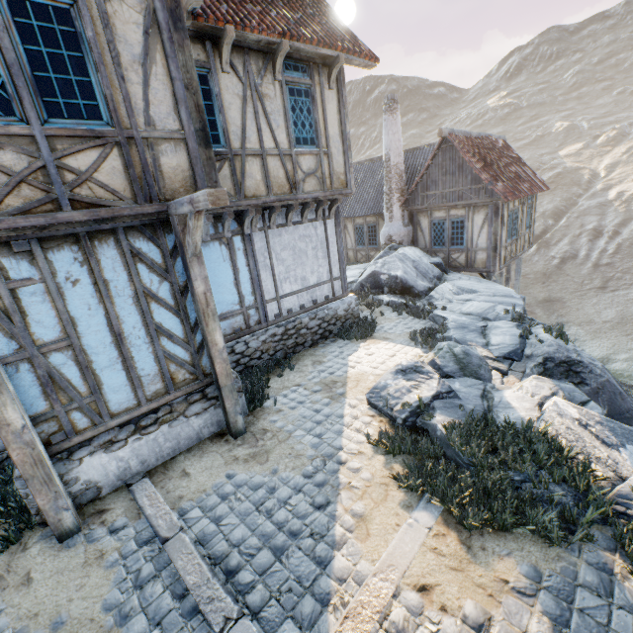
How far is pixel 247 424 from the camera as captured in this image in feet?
20.1

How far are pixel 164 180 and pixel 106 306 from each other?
2014mm

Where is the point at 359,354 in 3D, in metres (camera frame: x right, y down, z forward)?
(1.13, 1.00, 8.31)

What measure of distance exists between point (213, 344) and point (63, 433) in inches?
91.9

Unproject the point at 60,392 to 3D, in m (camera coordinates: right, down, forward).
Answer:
(-3.56, 1.05, 4.41)

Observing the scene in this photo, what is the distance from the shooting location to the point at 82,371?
454cm

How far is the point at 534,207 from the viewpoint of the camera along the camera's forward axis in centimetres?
1719

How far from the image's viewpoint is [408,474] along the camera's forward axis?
166 inches

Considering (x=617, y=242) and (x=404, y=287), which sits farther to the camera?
(x=617, y=242)

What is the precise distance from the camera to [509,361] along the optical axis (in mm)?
6934

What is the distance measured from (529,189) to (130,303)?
57.5 feet

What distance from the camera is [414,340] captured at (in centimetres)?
843

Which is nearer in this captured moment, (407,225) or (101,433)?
(101,433)

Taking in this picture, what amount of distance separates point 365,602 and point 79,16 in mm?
7267

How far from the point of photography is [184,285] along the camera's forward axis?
526cm

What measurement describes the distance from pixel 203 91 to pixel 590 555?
8.68 meters

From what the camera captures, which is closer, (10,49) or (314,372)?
(10,49)

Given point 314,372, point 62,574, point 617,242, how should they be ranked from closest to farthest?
point 62,574, point 314,372, point 617,242

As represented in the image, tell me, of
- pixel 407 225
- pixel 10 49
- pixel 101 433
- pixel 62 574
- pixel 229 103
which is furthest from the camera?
pixel 407 225

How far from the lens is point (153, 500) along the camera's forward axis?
15.2 ft

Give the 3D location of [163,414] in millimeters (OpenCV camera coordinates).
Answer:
(-2580, 1662, 5344)

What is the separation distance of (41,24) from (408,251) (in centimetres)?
1247

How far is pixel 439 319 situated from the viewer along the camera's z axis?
370 inches
